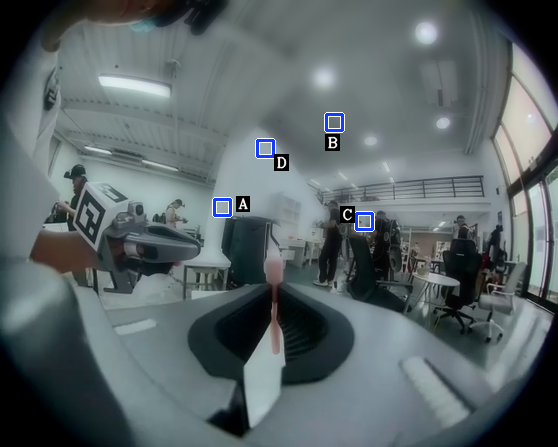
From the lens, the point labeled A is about 2.0 m away.
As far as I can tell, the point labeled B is 4.3 m from the camera.
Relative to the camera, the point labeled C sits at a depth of 4.9 m.
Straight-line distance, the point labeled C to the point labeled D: 4.7 m.
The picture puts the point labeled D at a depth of 3.1 m.
